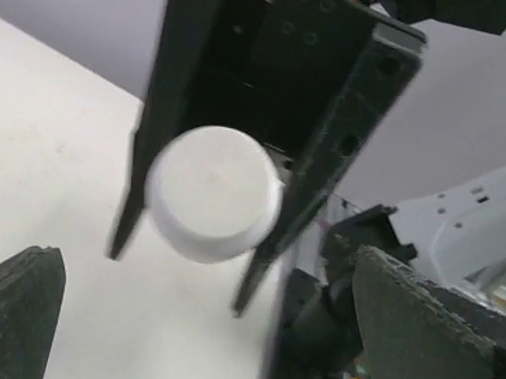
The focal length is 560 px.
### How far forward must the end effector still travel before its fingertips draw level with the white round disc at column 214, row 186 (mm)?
It's 41 millimetres.

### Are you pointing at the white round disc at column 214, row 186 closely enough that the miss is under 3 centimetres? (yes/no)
Yes

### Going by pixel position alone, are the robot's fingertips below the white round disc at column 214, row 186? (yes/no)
Yes.

